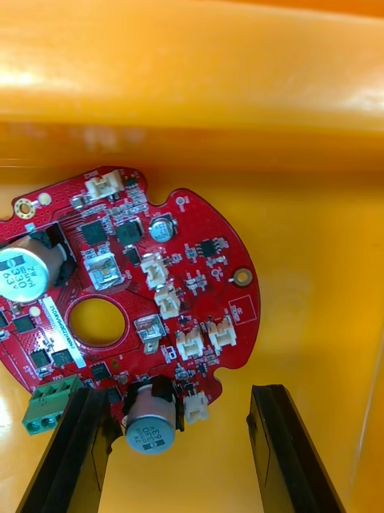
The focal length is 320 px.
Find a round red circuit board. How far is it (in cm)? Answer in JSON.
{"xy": [119, 296], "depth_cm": 10.2}
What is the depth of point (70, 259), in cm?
9.6
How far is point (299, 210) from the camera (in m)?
0.114
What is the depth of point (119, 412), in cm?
11.2
